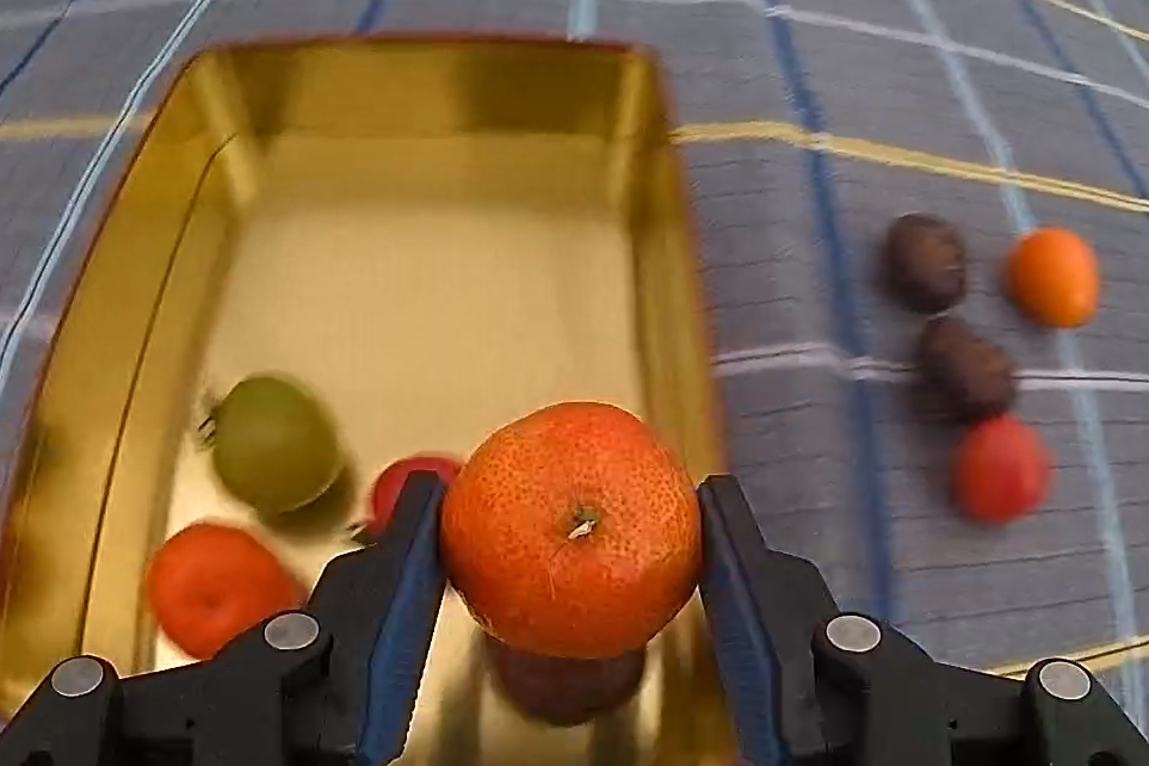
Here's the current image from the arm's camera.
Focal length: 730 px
1. Scanning the photo from right to left, which object comes up first: the red tomato seen at (999, 470) or the orange seen at (568, 524)?
the red tomato
2. Would pushing the red tomato seen at (999, 470) to the right, as seen from the camera, move it toward the orange seen at (568, 524)?
no
